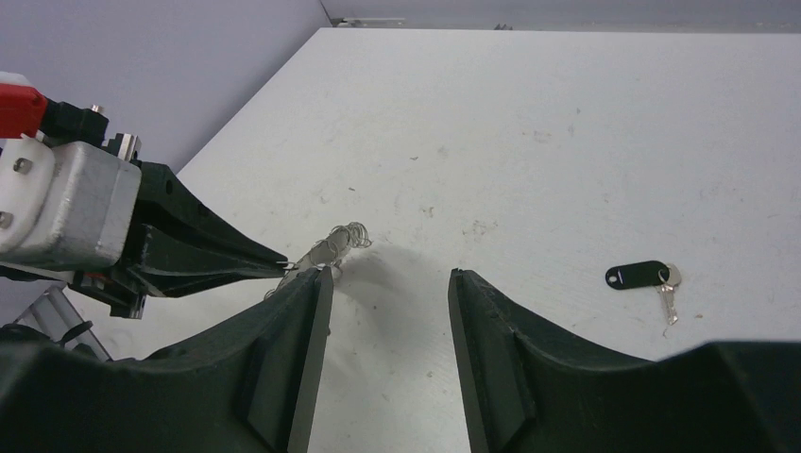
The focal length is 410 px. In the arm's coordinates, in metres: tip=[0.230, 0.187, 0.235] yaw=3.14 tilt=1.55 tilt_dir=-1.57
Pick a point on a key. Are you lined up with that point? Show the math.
Key: at (642, 276)
Where the gripper would land if lowered vertically: (502, 424)
Gap right in the picture ≈ 0.136 m
Gap up in the picture ≈ 0.102 m
Picture right, in the arm's axes = (cos(yaw), sin(yaw)) = (cos(3.14), sin(3.14)) = (-1.000, 0.002)
Picture up, in the arm's axes = (-sin(yaw), cos(yaw)) = (-0.002, -1.000)
Move = gap right × picture right + gap up × picture up = 0.136 × (-1.000, 0.002) + 0.102 × (-0.002, -1.000) = (-0.136, -0.102) m
New position = tip + move = (0.230, 0.187) + (-0.136, -0.102) = (0.094, 0.085) m
Distance to move = √((-0.136)² + (-0.102)²) = 0.170 m
Lined up (within 0.02 m)? 0.170 ≥ 0.02, so no
